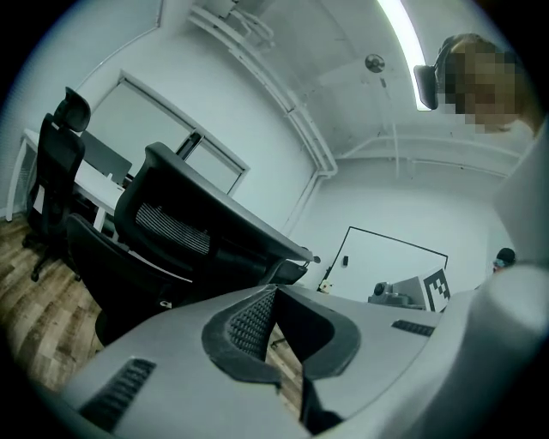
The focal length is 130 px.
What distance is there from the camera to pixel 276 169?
1870mm

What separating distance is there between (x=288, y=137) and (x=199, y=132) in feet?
4.323

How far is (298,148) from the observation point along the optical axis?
205.1cm

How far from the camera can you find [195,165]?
1365mm

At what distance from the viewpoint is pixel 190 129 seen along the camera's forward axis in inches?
46.49

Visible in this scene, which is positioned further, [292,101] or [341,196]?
[341,196]

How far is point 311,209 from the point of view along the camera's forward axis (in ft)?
7.703

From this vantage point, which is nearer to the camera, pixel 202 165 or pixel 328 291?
pixel 328 291

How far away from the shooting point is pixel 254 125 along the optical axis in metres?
1.504

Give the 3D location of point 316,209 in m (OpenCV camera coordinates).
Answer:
(0.781, -0.209, 2.281)

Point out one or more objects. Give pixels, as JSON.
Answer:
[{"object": "chair", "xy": [192, 244]}]

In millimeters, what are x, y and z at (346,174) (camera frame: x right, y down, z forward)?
(1400, -907, 2250)

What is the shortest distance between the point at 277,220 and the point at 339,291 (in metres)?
1.329

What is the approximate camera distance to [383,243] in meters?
1.135

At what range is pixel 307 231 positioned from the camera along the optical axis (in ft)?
7.128

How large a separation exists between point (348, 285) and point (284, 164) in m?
1.858

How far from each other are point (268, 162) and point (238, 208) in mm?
1861
